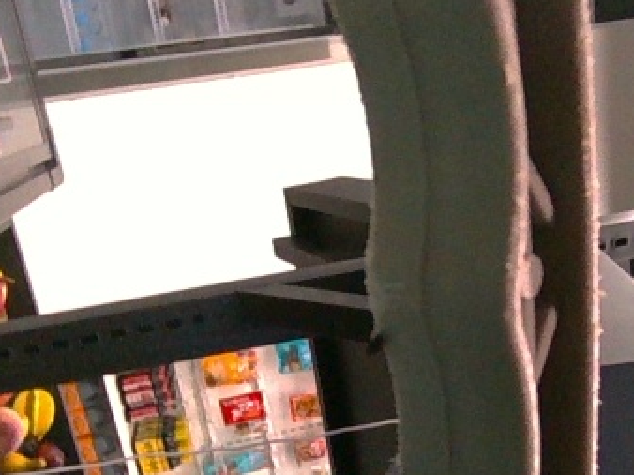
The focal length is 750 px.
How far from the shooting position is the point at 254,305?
0.685 meters

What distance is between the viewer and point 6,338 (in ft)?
2.188

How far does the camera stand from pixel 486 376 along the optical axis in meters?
0.062

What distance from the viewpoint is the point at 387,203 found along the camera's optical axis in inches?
2.61

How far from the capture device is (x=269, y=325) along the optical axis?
682 millimetres

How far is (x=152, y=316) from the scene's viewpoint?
0.682 metres

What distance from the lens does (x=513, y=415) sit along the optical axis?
2.42 inches

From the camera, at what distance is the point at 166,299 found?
2.275 feet

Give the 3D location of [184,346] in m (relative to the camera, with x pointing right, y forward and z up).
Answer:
(-0.120, 0.693, -0.101)

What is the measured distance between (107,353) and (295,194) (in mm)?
508

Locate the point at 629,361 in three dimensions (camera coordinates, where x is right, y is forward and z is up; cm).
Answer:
(13.0, 29.7, -5.1)

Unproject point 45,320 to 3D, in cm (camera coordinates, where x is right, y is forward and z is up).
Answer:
(-24.0, 68.6, -7.5)

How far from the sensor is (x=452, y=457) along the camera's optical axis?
0.204ft
